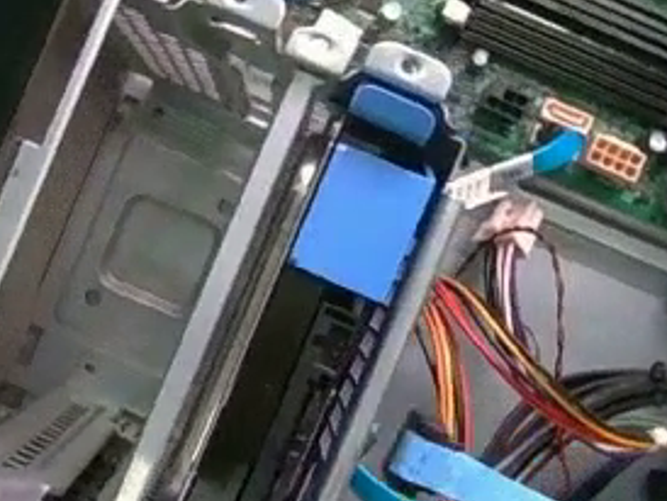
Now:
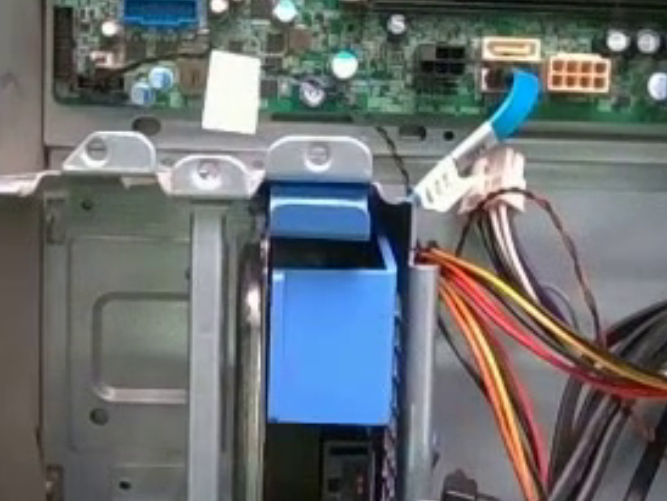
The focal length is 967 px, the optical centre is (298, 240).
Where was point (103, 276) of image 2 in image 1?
[145, 179]
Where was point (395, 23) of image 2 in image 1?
[479, 56]
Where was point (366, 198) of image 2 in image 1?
[434, 113]
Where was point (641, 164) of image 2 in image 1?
[640, 261]
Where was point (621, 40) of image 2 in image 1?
[662, 143]
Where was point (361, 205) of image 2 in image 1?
[430, 115]
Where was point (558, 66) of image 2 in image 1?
[601, 145]
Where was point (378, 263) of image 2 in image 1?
[422, 174]
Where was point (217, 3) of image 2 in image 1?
out of view
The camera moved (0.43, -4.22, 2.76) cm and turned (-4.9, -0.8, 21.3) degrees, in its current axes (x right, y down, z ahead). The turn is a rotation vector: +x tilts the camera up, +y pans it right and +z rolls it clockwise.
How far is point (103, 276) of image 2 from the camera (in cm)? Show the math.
In image 1: (145, 179)
Lens distortion: small
With the camera's turn undone = (145, 179) rotated by (4.9, 0.8, -21.3) degrees = (131, 155)
Disparity in y = 155 − 276 = -121 px
Pixels from centre = 155 − 240 = -85 px
Depth = (focal length × move down − pixels from centre × move ahead) ÷ disparity = (967 × (-4.22) − (-85) × 2.76) ÷ (-121) = (-4080.74 − (-234.6)) ÷ (-121) = -3846.14 ÷ (-121) = 31.8 cm
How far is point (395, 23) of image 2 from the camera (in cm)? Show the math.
In image 1: (479, 56)
Lens distortion: small
With the camera's turn undone = (479, 56) rotated by (4.9, 0.8, -21.3) degrees = (400, -88)
Disparity in y = -88 − 23 = -111 px
Pixels from centre = -88 − 240 = -328 px
Depth = (focal length × move down − pixels from centre × move ahead) ÷ disparity = (967 × (-4.22) − (-328) × 2.76) ÷ (-111) = (-4080.74 − (-905.28)) ÷ (-111) = -3175.46 ÷ (-111) = 28.6 cm
